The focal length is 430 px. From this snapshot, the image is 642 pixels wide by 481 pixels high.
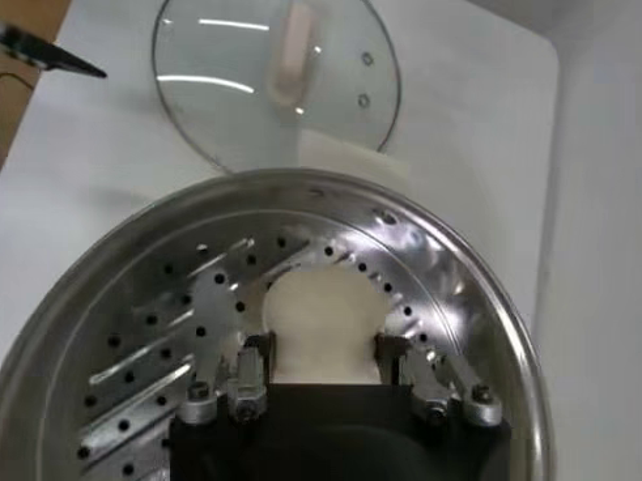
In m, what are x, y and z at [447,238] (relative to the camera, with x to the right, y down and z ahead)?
(0.074, -0.001, 0.256)

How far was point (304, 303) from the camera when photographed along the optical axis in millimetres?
228

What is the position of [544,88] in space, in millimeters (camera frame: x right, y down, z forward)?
(307, -209, 597)

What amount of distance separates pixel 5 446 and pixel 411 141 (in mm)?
466

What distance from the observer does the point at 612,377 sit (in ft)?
1.41

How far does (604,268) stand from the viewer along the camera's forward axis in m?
0.47

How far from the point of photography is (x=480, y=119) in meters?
0.56

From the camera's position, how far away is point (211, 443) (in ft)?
0.43

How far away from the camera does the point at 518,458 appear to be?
253 mm

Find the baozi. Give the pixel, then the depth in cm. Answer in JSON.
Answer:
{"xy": [323, 324], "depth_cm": 22.6}

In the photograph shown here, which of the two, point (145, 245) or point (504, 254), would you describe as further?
point (504, 254)

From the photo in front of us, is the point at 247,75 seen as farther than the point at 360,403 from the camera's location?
Yes

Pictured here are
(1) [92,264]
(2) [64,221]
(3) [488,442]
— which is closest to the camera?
(3) [488,442]

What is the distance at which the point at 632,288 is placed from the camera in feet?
1.43

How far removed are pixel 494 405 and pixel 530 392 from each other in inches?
4.85

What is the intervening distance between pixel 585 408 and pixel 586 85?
0.40 meters

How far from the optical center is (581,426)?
44.9 centimetres

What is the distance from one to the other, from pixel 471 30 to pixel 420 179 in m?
0.23
